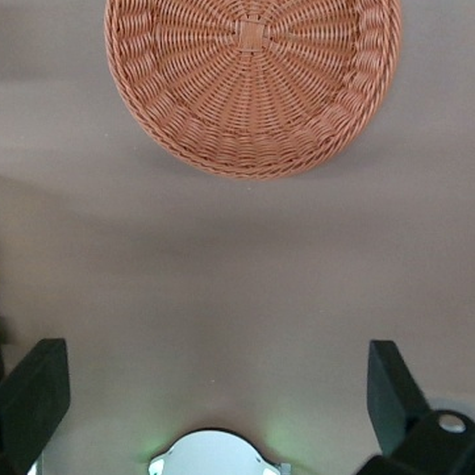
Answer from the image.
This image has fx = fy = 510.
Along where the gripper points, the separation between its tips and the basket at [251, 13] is 16 inches.
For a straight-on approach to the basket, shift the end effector 0 inches to the right and 7 inches up.
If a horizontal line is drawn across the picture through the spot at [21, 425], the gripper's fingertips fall above it.
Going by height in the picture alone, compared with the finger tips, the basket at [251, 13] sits higher.
